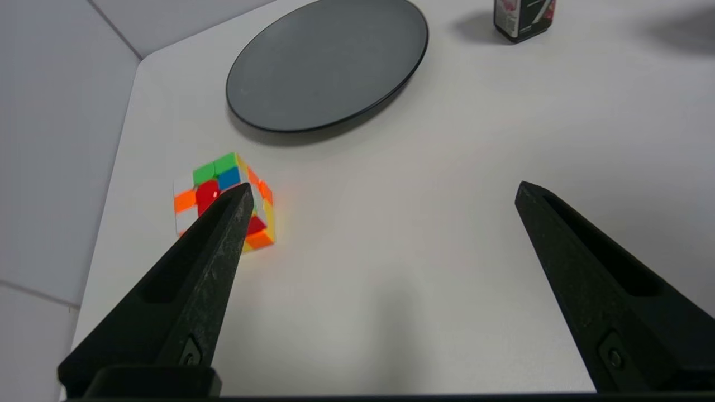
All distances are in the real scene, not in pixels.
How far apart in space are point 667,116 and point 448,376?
0.244 meters

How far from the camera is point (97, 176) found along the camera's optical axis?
403 millimetres

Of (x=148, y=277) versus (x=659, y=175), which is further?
(x=659, y=175)

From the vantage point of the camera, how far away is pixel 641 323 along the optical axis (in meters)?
0.068

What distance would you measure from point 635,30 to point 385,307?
0.323 metres

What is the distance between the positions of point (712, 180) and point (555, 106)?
0.111 metres

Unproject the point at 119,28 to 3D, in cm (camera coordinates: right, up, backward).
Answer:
(-34.5, 25.1, -52.6)

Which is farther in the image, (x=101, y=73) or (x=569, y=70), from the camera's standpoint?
(x=101, y=73)

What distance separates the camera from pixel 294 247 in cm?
29.2

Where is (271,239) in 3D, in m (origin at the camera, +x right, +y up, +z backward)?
(-0.067, -0.033, -0.294)

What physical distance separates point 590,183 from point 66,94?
20.47 inches

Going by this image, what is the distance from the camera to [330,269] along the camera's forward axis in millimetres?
273

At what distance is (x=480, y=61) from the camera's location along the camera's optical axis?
1.131 ft

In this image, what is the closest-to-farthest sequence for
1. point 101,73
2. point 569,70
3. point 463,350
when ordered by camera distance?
point 463,350, point 569,70, point 101,73

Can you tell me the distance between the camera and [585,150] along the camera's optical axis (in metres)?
0.265

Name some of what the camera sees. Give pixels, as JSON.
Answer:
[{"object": "puzzle cube", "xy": [208, 195]}]

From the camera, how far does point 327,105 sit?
1.189 ft

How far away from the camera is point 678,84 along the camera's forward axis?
27.2 cm
